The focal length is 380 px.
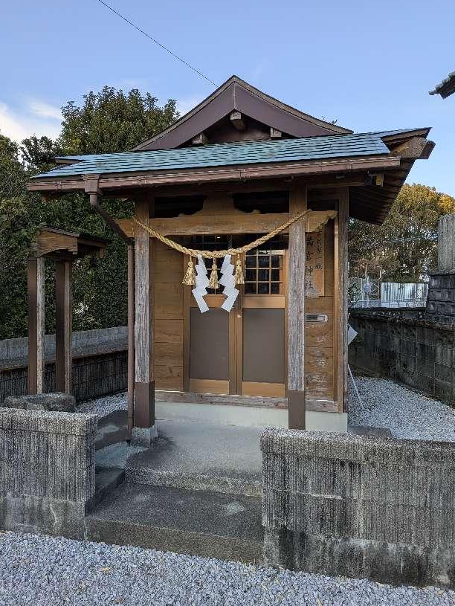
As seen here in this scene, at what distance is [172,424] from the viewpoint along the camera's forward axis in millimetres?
5216

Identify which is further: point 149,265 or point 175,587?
point 149,265

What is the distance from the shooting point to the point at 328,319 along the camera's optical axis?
5132 millimetres

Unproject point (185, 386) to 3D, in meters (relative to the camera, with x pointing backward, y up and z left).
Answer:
(-5.45, -1.18, 0.60)

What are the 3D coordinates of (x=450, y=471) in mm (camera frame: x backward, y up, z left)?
(-2556, -1117, -1481)

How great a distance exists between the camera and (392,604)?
96.9 inches

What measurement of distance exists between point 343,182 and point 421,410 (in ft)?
16.1

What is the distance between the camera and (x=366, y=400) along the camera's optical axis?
7.72 meters

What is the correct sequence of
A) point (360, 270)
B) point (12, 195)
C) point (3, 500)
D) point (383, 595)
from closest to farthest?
point (383, 595) → point (3, 500) → point (12, 195) → point (360, 270)

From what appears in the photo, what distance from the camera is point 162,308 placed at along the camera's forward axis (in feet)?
18.3

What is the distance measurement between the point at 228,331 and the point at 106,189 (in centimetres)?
239

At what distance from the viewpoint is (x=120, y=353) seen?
828 centimetres

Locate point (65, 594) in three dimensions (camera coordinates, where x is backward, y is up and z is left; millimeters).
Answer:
(-2557, -1940, 1076)

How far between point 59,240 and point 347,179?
3592 millimetres

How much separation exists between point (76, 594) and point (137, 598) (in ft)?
1.38

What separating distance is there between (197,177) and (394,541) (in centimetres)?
349

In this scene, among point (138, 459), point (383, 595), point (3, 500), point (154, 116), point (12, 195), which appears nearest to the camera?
point (383, 595)

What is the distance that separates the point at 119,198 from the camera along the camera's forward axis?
490 centimetres

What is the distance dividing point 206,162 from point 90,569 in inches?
147

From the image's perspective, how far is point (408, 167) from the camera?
401cm

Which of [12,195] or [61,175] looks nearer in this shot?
[61,175]

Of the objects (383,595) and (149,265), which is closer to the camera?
(383,595)

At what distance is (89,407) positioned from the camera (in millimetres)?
7066
